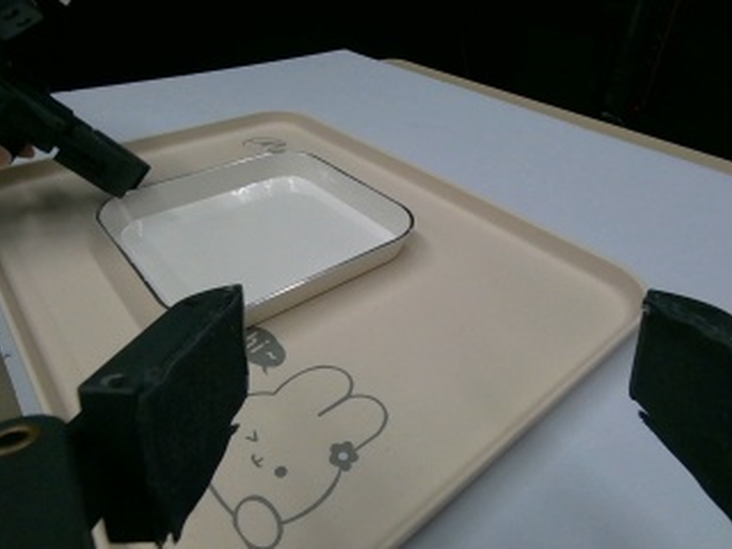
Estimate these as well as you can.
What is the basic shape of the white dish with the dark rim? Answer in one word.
Rectangular
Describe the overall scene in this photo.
A beige tray with a cartoon bunny printed on it rests on a pale table, and an empty white dish with a dark rim sits on the tray. Two dark gripper fingers show in the foreground, and another dark gripper reaches in from the left. The background is very dark.
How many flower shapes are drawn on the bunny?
Just one flower
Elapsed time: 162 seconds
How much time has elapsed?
The elapsed time is 162 seconds.
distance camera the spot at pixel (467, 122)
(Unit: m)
The depth is 0.491 metres.
